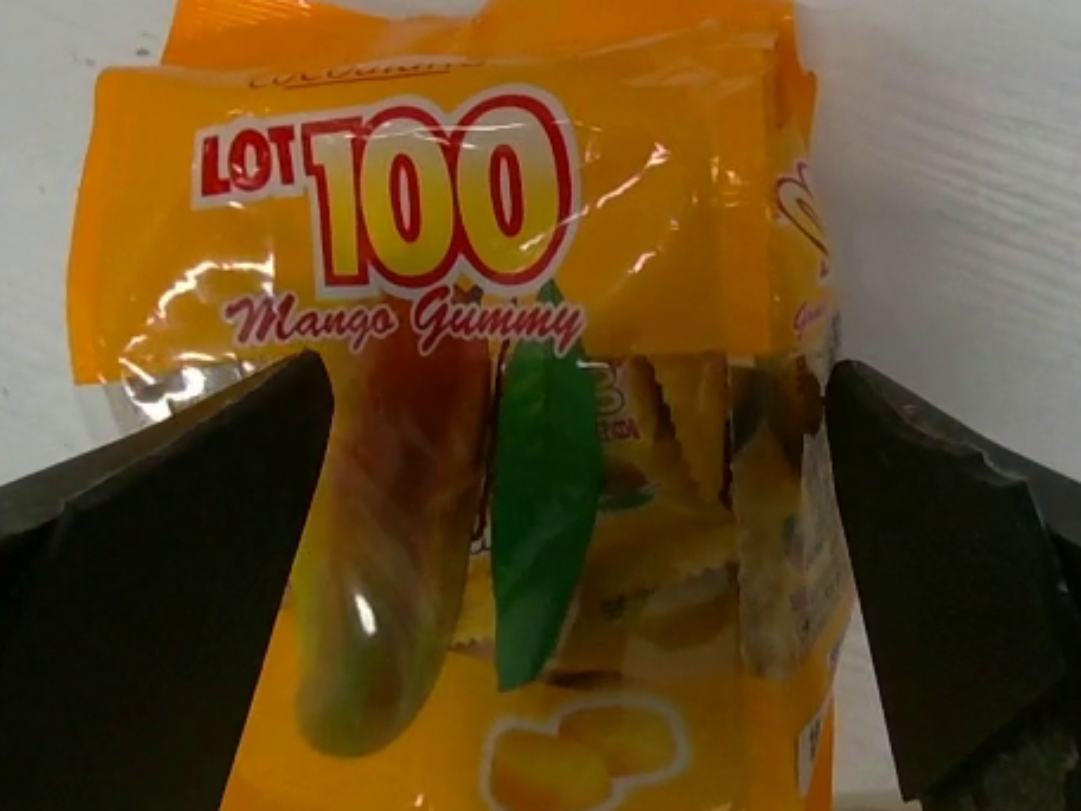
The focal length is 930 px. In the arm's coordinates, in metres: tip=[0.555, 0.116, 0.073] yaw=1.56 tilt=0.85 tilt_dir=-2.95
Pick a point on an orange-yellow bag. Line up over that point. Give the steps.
Orange-yellow bag: pixel (532, 216)
Going straight down, the gripper lands at: (575, 380)
Gap right in the image ≈ -0.002 m
Gap up in the image ≈ 0.026 m
Image right, in the arm's axes = (cos(yaw), sin(yaw)) = (cos(1.56), sin(1.56)) = (0.011, 1.000)
Image up, in the arm's axes = (-sin(yaw), cos(yaw)) = (-1.000, 0.011)
Move = gap right * image right + gap up * image up = -0.002 * (0.011, 1.000) + 0.026 * (-1.000, 0.011) = (-0.026, -0.002) m
New position = tip + move = (0.555, 0.116) + (-0.026, -0.002) = (0.529, 0.114) m
Distance to move = sqrt((-0.026)^2 + (-0.002)^2) = 0.026 m
Lined up before the move (within 0.02 m)? 0.026 >= 0.02, so no
